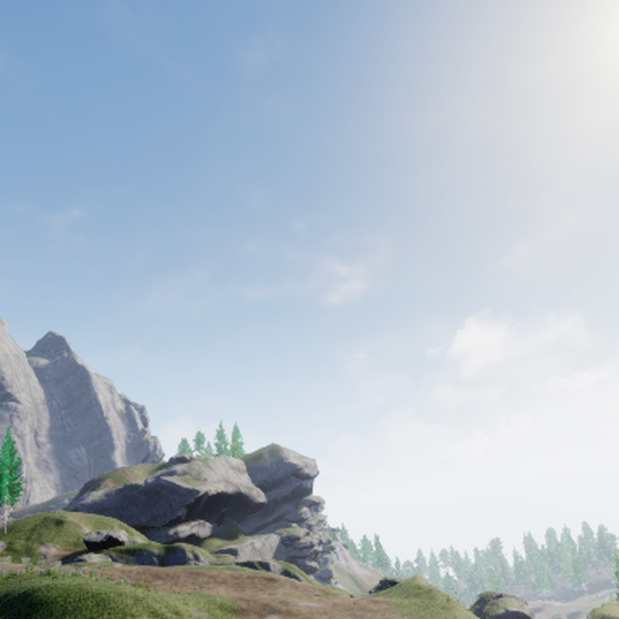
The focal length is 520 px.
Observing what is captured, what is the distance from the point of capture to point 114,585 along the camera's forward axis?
28651 mm

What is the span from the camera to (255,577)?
35.9 metres

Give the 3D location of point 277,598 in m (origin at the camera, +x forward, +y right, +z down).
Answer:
(31.08, -1.76, 17.82)

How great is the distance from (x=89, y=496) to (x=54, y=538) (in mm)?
16243

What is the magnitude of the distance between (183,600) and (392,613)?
1168cm

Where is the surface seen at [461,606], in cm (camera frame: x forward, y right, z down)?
(2817, 886, 1716)

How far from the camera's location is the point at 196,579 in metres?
36.4

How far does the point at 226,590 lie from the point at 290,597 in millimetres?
4729

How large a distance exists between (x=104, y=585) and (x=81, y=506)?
142ft

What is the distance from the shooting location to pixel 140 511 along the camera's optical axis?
219 feet

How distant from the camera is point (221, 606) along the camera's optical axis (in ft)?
97.9

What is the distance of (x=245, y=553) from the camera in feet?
230

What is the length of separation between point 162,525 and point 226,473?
14537mm

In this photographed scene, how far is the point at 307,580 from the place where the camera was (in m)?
46.5

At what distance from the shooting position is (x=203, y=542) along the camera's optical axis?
71651mm

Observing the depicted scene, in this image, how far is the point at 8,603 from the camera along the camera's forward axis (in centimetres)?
2777

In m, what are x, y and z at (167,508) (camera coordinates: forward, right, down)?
(66.94, -17.74, 25.64)
